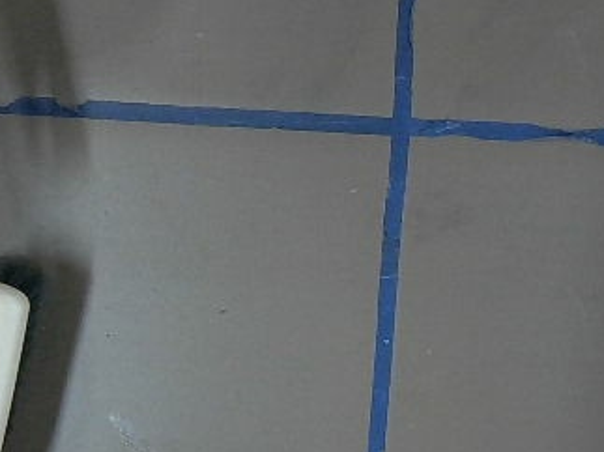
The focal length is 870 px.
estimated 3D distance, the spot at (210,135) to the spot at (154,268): 8.1 centimeters
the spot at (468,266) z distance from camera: 49.3 centimeters
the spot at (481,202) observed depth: 49.0 centimeters
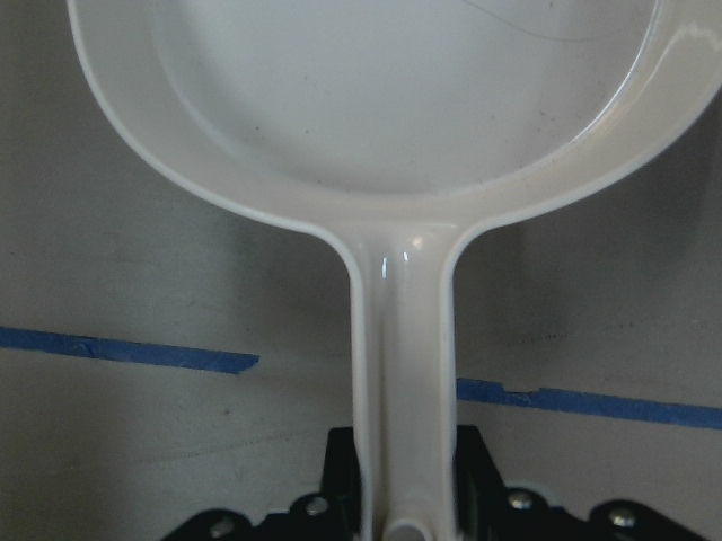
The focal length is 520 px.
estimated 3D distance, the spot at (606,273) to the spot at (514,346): 5.0 centimeters
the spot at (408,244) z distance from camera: 16.1 centimeters
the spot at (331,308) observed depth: 23.3 centimeters
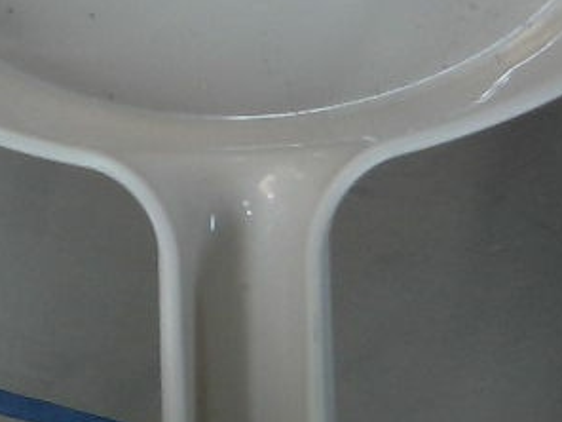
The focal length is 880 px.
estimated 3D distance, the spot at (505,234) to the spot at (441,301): 3.5 centimeters
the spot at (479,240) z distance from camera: 34.6 centimeters
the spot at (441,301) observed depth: 34.7 centimeters
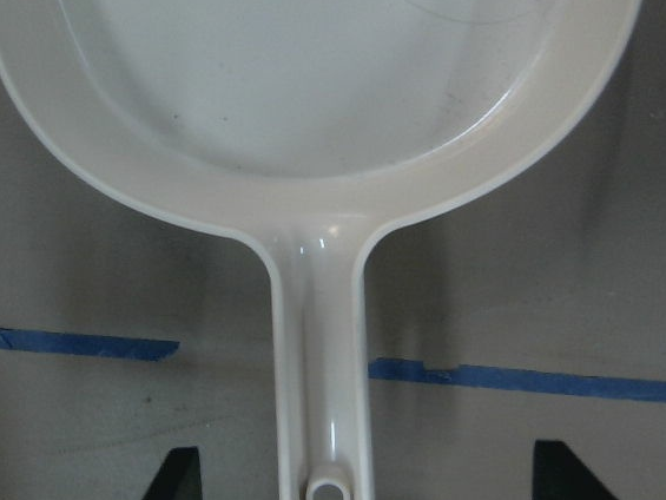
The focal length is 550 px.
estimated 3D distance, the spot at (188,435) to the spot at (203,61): 17.9 centimeters
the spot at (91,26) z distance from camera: 23.9 centimeters
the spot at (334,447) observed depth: 20.8 centimeters
